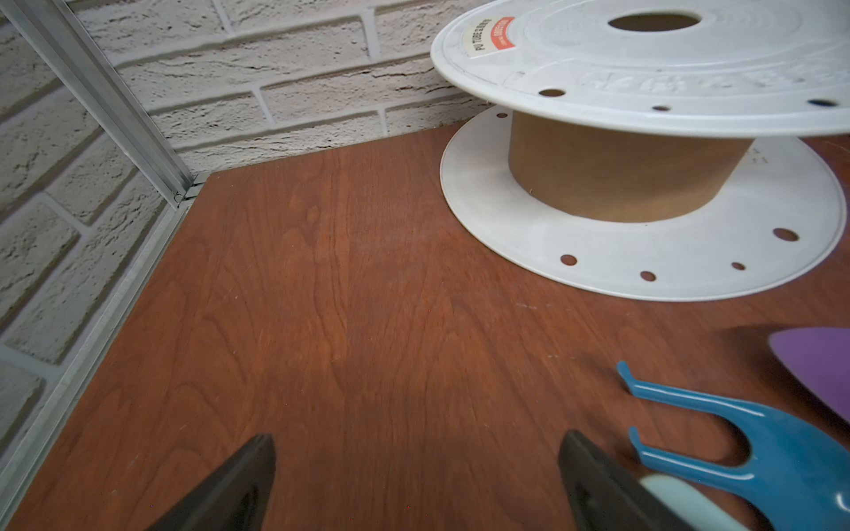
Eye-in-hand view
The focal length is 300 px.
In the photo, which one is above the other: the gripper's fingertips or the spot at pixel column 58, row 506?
The gripper's fingertips.
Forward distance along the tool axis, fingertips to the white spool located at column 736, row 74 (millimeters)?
Roughly 113 millimeters.
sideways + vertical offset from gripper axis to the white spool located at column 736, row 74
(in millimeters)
Right 159 millimeters; up 104 millimeters.
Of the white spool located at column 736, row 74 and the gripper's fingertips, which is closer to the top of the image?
The white spool located at column 736, row 74.
